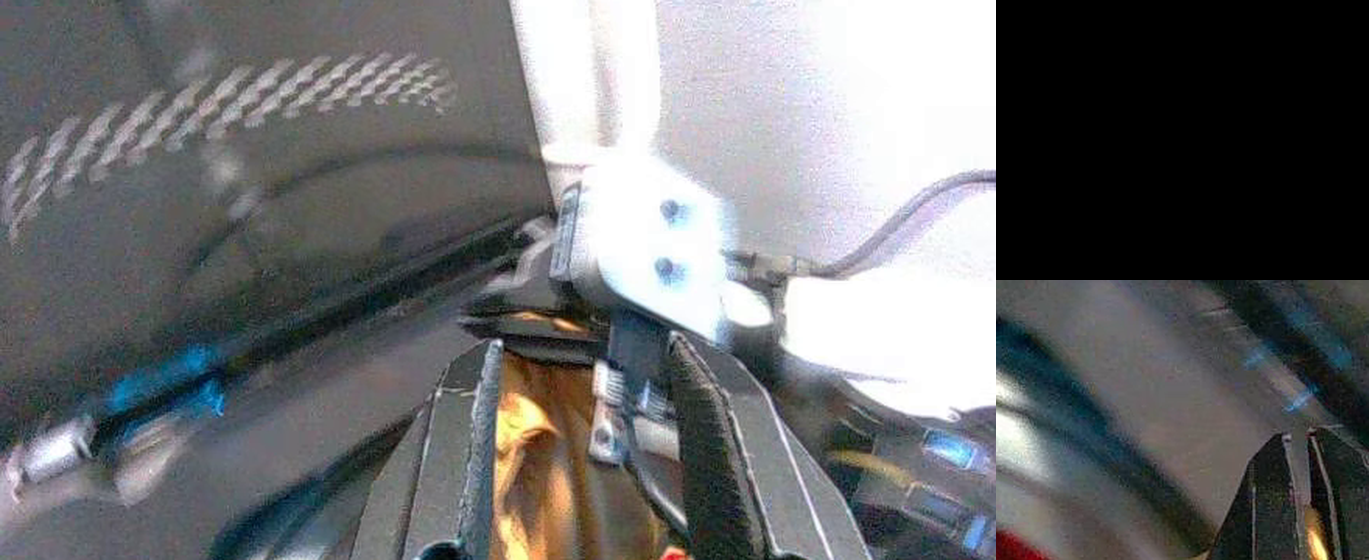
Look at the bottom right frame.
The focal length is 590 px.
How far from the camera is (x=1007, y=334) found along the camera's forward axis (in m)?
0.293

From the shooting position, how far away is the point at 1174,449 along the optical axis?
0.266 metres

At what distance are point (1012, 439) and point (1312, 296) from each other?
0.169m

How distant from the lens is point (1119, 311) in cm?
24.3

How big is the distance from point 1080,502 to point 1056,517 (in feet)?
0.062

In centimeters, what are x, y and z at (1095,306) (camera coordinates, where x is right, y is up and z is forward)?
(-3.6, 4.8, 24.7)

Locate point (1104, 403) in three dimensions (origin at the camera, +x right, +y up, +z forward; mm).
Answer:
(-36, 8, 280)

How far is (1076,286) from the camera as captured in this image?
0.245 m

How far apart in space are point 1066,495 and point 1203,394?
4.67 inches

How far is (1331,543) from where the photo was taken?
0.079 m

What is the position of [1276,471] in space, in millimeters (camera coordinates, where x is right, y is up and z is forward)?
(14, -8, 88)

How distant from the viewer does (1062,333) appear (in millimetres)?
264

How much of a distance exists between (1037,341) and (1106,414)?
4.8 centimetres

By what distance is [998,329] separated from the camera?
0.292 metres

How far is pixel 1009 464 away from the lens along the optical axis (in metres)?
0.315

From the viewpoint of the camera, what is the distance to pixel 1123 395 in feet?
0.874
